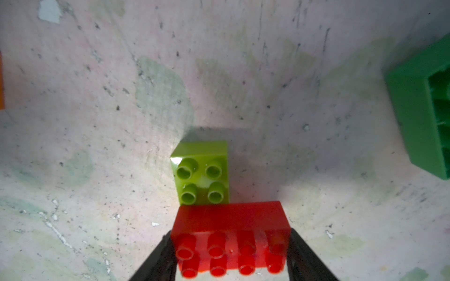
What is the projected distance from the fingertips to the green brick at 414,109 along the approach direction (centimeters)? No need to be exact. About 2 centimeters.
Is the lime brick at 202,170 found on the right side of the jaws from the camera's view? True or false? False.
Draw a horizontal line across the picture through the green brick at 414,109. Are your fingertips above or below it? Below.
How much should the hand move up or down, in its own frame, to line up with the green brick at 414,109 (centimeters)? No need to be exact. Up by 7 centimeters.
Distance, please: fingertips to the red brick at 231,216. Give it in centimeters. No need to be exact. About 2 centimeters.
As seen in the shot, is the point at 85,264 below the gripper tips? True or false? True.
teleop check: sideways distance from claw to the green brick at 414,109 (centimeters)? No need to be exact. Right by 10 centimeters.
